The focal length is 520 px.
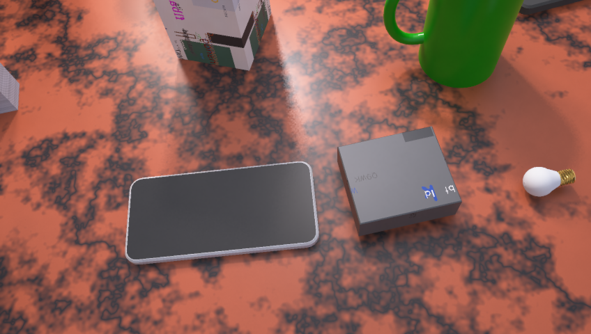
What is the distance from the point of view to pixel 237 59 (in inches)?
18.68

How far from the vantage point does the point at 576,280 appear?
376 mm

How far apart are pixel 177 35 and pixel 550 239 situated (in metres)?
0.35

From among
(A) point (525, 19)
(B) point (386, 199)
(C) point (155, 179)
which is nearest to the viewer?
(B) point (386, 199)

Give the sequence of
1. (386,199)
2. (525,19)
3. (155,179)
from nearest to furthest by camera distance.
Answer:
(386,199), (155,179), (525,19)

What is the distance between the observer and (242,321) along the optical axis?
0.38 m

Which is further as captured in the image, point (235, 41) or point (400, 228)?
point (235, 41)

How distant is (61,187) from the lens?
44.3 centimetres

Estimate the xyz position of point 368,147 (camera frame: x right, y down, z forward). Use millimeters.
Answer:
(58, -16, 409)

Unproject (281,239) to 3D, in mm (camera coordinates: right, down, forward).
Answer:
(-11, 56, 398)

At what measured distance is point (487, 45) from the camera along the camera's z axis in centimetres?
41.1

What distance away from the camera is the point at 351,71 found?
18.78 inches

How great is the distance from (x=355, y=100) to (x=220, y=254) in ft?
0.59

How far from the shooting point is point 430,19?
0.42 meters

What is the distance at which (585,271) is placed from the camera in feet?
1.24

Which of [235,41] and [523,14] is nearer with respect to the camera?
[235,41]

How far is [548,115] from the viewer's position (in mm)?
441

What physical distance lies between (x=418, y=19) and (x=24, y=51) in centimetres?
39.2

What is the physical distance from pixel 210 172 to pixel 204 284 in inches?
3.63

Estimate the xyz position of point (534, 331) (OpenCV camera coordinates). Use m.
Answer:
(0.167, 0.116, 0.362)

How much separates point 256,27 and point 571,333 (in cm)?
35.6

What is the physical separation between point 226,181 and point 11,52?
278 mm

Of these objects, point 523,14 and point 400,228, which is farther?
point 523,14
